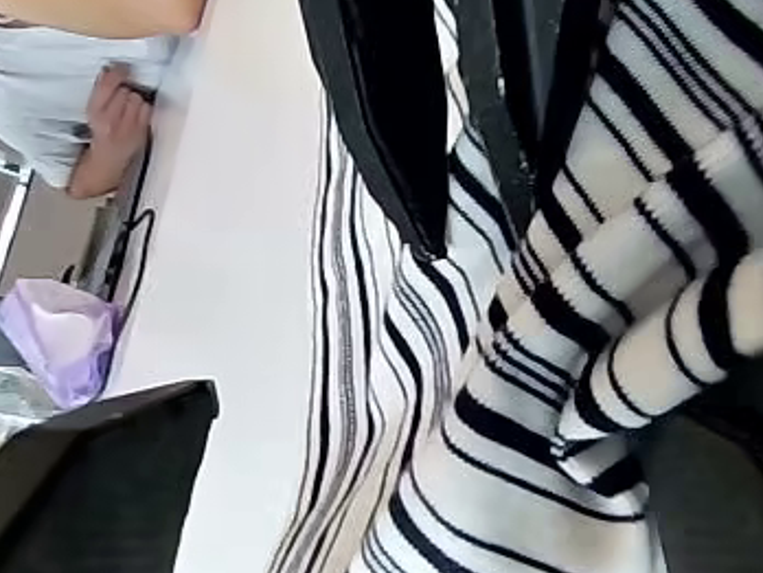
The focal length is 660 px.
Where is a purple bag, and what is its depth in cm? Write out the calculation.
Location: (60, 326)
Edge pixels: (37, 377), (78, 289)
Size in the image = √((78 - 37)² + (377 - 289)²) = 97 px
True size ≈ 9.0 cm
Depth = focal length × true size / size in the image = 660 × 9.0 / 97 = 61.2 cm
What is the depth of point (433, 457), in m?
0.106
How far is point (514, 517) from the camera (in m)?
0.099
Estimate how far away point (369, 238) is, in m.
0.199
